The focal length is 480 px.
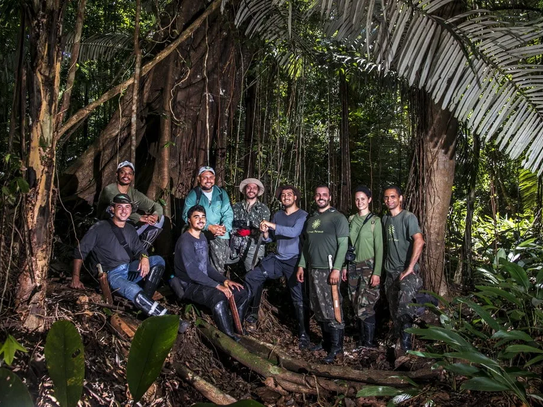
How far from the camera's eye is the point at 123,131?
6147 mm

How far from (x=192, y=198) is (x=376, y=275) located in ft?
6.55

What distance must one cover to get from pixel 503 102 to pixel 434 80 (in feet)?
2.01

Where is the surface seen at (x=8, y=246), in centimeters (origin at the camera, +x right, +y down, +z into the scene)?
(-191, 31, 344)

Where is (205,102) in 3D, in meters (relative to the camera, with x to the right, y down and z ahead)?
(-0.85, -1.30, 6.18)

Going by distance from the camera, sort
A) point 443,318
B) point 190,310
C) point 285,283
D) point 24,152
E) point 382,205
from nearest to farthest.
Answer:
point 24,152 < point 443,318 < point 190,310 < point 285,283 < point 382,205

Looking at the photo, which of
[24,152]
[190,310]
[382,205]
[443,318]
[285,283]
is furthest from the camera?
[382,205]

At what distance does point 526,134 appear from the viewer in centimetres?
415

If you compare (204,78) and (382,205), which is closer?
(204,78)

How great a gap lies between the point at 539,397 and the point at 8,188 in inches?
123

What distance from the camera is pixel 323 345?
480 centimetres

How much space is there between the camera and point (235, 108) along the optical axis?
6.51m

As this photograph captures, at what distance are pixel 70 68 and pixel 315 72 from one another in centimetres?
469

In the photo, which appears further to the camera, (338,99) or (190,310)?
(338,99)

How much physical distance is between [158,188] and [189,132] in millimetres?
916

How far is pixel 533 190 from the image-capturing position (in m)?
7.85

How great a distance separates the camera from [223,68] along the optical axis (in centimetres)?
638

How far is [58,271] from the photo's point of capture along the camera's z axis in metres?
4.73

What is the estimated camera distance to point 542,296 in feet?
10.9

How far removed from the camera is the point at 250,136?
670 centimetres

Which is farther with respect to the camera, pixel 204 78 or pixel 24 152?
pixel 204 78

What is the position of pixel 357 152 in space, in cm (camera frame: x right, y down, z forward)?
(161, -95, 897)

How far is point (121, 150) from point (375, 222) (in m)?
3.30
